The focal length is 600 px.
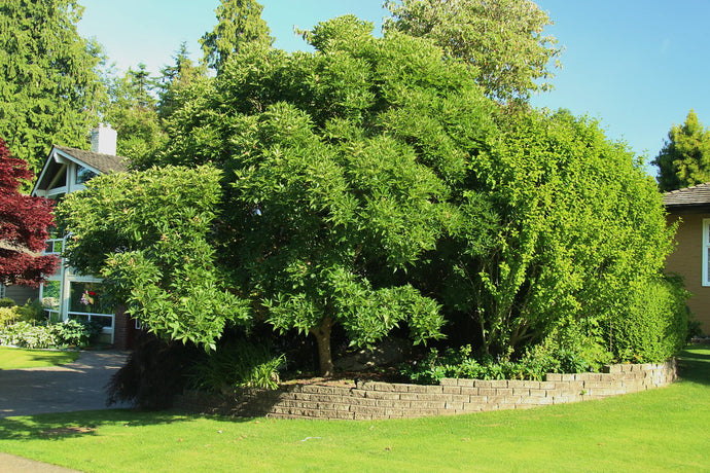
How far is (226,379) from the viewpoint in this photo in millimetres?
9891

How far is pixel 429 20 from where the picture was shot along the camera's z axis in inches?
603

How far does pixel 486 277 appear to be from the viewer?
876 cm

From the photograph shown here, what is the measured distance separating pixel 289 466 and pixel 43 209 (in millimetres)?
9964

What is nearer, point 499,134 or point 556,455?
point 556,455

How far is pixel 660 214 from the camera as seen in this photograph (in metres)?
9.70

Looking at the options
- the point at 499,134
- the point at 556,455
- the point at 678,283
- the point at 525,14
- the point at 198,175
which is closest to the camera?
the point at 556,455

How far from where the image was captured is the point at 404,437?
295 inches

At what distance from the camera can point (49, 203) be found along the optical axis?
45.2 ft

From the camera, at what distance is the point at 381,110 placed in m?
8.91

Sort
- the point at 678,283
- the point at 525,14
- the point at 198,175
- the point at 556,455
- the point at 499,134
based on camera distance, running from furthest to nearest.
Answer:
the point at 525,14
the point at 678,283
the point at 499,134
the point at 198,175
the point at 556,455

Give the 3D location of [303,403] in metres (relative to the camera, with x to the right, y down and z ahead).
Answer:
(-0.80, 2.57, 9.14)

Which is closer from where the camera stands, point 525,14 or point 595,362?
point 595,362

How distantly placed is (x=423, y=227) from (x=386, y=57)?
2.82 meters

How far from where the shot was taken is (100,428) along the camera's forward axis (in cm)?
899

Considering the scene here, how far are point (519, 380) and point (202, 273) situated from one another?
4.86 metres

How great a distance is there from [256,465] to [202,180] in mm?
3585

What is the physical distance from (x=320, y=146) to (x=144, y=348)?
16.8 feet

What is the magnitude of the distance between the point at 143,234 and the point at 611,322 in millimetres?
7431

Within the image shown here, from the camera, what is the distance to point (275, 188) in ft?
23.8

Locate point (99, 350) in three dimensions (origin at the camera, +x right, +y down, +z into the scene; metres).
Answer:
(-8.97, 3.99, 20.89)

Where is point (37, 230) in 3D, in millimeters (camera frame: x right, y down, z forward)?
(-7129, -127, 13367)

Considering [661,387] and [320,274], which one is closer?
[320,274]
